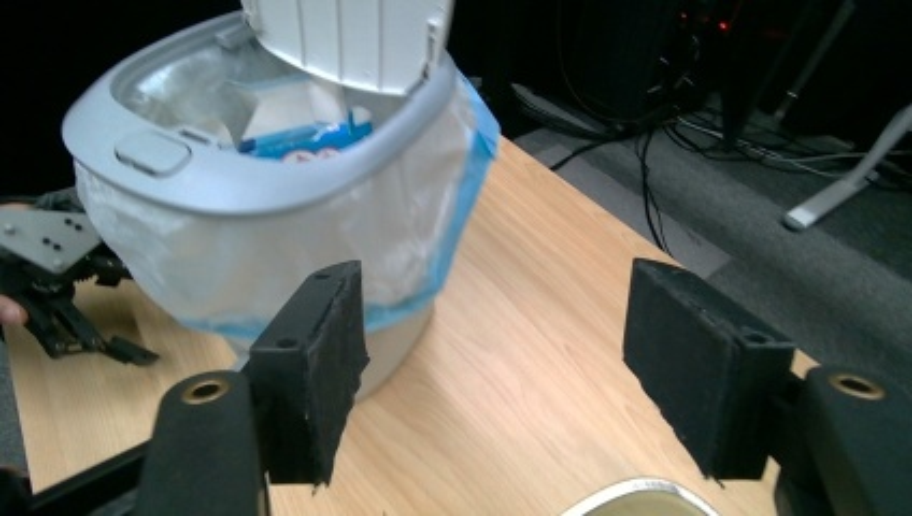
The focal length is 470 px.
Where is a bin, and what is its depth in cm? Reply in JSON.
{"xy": [280, 203], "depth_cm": 21.0}
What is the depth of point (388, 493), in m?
0.357
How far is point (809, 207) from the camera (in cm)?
154.6
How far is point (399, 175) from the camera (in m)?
0.248
